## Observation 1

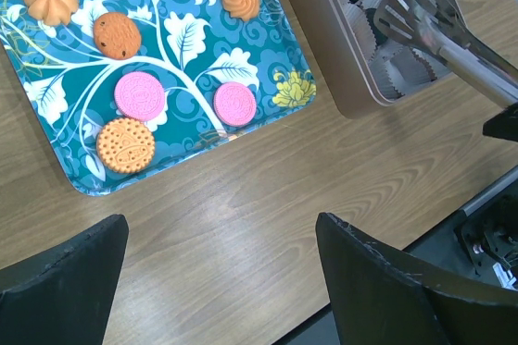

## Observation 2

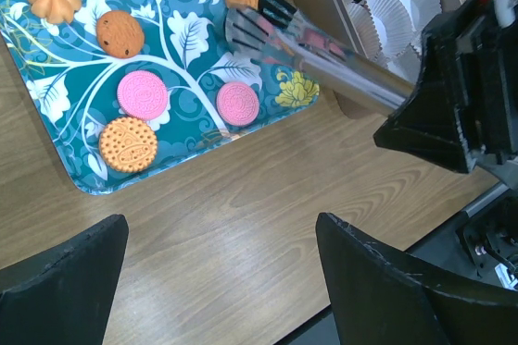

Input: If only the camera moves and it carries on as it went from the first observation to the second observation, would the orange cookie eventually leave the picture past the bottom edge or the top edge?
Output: the top edge
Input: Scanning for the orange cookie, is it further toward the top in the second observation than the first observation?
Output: yes
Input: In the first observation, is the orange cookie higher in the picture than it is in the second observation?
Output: no
